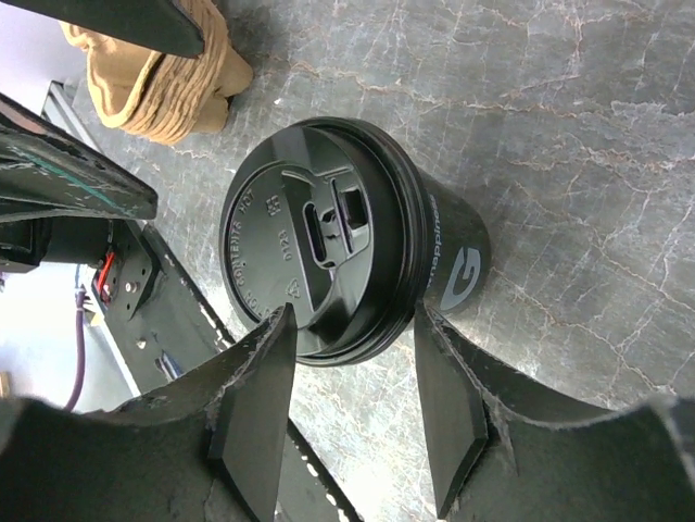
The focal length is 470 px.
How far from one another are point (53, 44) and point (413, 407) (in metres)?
0.67

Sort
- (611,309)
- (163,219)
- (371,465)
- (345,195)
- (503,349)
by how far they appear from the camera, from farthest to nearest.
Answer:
(163,219), (371,465), (503,349), (611,309), (345,195)

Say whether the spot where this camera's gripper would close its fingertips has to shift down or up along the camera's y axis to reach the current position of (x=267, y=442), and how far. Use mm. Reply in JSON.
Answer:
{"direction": "down", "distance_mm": 23}

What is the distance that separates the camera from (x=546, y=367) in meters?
0.21

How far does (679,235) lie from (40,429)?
0.690ft

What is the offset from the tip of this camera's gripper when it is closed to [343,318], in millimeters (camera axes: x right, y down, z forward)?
(-3, 0, -4)

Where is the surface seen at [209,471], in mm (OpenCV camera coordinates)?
(-20, 30, 66)

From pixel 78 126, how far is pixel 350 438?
51.5 centimetres

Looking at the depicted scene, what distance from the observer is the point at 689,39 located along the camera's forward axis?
182 millimetres

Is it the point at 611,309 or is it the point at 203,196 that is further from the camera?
the point at 203,196

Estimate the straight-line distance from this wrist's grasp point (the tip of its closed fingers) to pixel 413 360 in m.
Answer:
0.11

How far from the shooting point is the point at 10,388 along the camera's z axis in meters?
0.65

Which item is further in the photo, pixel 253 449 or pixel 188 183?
pixel 188 183

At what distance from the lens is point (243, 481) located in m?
0.09

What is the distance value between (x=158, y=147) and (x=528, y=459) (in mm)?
460

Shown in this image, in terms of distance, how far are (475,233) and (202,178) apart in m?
0.27

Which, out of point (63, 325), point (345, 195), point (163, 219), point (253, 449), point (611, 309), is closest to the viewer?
point (253, 449)

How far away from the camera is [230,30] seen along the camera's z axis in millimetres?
385

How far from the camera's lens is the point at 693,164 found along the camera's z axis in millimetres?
178

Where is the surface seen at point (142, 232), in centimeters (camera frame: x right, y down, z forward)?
(-19.3, -2.7, 44.7)

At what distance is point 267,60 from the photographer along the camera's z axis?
0.35 meters

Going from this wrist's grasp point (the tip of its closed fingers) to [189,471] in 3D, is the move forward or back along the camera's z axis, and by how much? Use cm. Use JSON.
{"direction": "back", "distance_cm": 9.0}

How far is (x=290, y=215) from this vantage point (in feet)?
0.53

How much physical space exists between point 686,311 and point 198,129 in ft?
1.08

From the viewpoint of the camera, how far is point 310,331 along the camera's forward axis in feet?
0.50

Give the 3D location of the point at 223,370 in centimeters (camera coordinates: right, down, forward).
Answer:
(-2.5, 2.2, 9.3)

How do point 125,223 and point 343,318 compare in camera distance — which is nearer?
point 343,318
